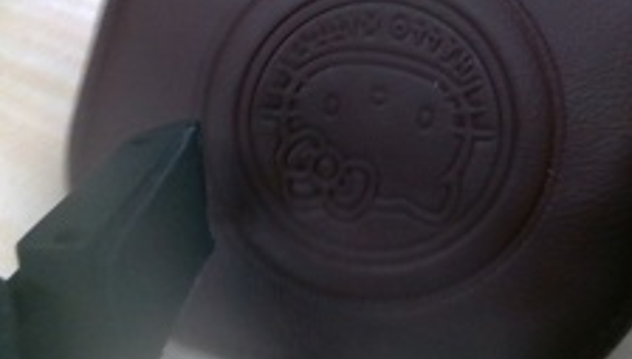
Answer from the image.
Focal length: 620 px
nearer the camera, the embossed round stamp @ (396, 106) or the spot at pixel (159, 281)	the spot at pixel (159, 281)
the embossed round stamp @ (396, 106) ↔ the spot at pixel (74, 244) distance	5.8 cm
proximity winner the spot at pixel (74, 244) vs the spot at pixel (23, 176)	the spot at pixel (74, 244)
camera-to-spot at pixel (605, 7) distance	9.6 cm
